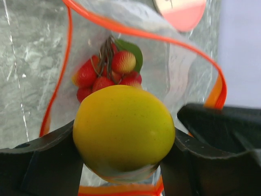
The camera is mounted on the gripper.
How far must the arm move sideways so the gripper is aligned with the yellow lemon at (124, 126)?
0.4 centimeters right.
